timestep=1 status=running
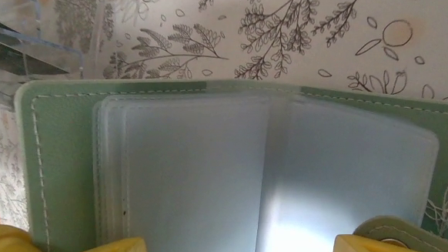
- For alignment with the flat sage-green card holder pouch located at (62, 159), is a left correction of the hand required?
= yes
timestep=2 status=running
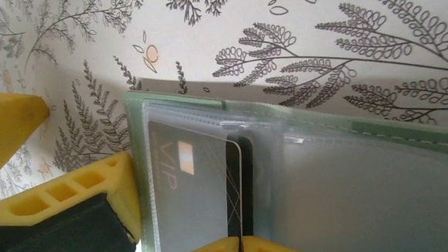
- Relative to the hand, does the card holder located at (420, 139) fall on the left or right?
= right
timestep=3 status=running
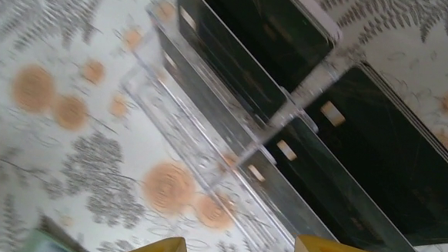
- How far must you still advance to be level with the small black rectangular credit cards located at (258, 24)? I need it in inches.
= 3.3
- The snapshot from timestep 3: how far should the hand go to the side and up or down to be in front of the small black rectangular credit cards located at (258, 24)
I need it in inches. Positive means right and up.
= 0.4, 2.3
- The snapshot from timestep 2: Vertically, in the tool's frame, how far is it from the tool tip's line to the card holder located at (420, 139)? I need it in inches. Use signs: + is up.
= 1.6
